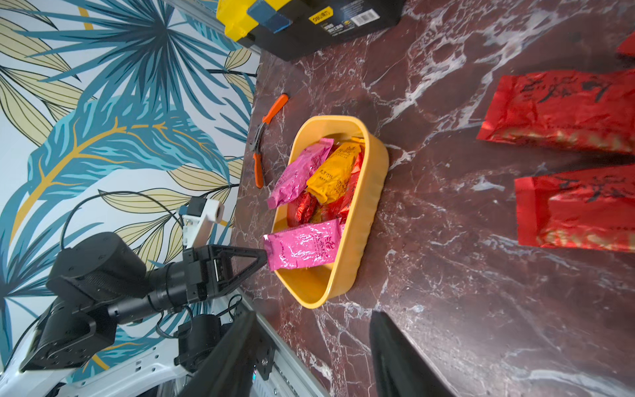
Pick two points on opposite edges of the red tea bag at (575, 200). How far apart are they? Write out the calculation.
True size ≈ 5.0 cm
Edge pixels: (575, 171), (575, 247)
Size in the image = 247 - 171 = 76 px
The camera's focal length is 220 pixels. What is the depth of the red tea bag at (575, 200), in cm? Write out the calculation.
Distance = focal length · true size / size in the image = 220 · 5.0 / 76 = 14.5 cm
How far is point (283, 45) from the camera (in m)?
0.477
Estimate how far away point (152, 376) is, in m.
0.396
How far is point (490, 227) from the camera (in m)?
0.212
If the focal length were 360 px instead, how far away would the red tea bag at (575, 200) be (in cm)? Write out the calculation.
Distance = focal length · true size / size in the image = 360 · 5.0 / 76 = 23.7 cm
